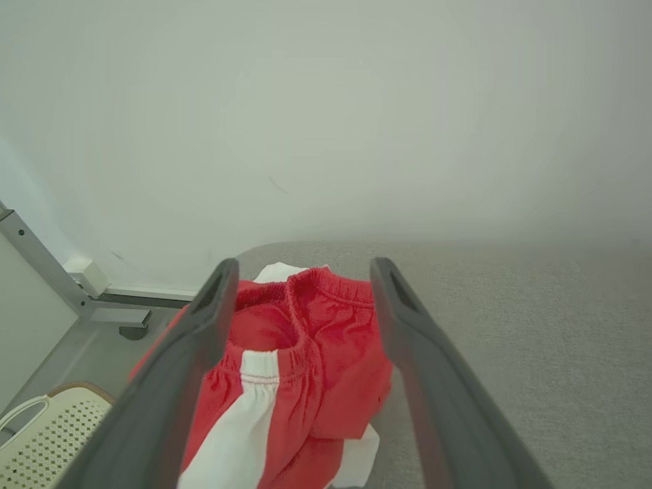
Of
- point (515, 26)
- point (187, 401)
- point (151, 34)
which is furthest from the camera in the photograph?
point (151, 34)

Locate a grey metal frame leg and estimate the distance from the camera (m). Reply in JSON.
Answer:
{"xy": [43, 261], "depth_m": 0.744}

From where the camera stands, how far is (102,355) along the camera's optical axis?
793 millimetres

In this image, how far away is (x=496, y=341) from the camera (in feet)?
0.927

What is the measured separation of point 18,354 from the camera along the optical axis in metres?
0.681

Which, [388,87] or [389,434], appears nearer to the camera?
[389,434]

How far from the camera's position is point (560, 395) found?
0.240 metres

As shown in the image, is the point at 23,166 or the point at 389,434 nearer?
the point at 389,434

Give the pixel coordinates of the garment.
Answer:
(287, 367)

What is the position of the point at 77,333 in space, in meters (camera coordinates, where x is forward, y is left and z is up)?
(0.821, 0.670, -0.239)

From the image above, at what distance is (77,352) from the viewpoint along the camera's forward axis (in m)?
0.803

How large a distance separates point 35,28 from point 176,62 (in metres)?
0.246

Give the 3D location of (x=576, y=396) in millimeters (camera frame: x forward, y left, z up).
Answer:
(239, -182, -110)

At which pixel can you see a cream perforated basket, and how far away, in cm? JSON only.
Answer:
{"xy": [37, 441], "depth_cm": 55.7}

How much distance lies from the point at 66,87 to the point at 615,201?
86.5cm

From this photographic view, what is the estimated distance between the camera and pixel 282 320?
193mm

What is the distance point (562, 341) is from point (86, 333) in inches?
40.75

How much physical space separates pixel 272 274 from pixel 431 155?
29.0 centimetres

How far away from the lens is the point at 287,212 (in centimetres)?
59.4

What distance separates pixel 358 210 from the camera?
22.08 inches
